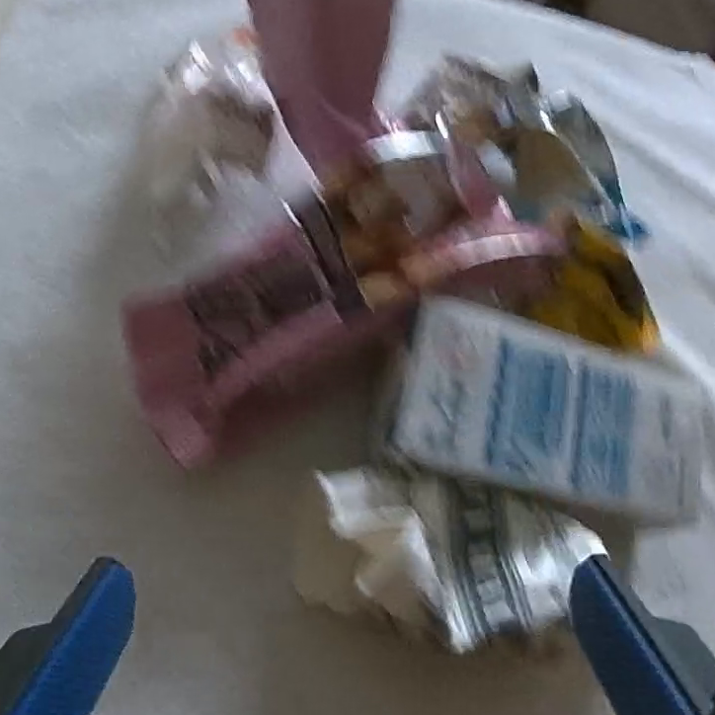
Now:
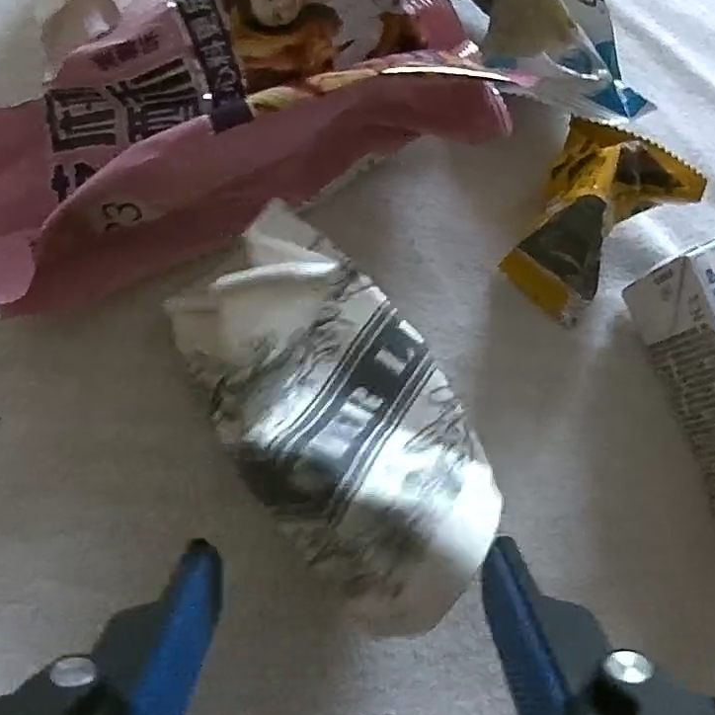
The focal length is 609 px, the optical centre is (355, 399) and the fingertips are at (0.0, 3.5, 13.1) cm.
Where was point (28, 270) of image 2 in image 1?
[196, 433]
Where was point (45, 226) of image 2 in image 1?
[210, 401]
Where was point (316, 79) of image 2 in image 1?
[403, 263]
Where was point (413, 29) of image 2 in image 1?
[460, 201]
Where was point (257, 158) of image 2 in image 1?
[367, 333]
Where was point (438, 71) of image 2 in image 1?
[493, 252]
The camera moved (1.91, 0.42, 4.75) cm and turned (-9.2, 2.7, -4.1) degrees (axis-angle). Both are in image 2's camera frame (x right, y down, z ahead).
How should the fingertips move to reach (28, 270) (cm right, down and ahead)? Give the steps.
In image 1: (196, 433)
Lens distortion: too large to triangulate
Depth ≈ 12.1 cm
Right of the camera ≈ -7.4 cm
Down from the camera ≈ -2.9 cm
Offset = (right, down, depth) - fingertips = (-7.4, -2.9, 12.1) - (0.0, 3.5, 13.1) = (-7.4, -6.4, -1.0) cm
Between the fingers? no
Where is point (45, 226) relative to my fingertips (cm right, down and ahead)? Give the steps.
In image 1: (210, 401)
Lens distortion: too large to triangulate
Depth ≈ 11.2 cm
Right of the camera ≈ -6.5 cm
Down from the camera ≈ -3.6 cm
Offset = (right, down, depth) - fingertips = (-6.5, -3.6, 11.2) - (0.0, 3.5, 13.1) = (-6.5, -7.1, -1.9) cm
Between the fingers? no
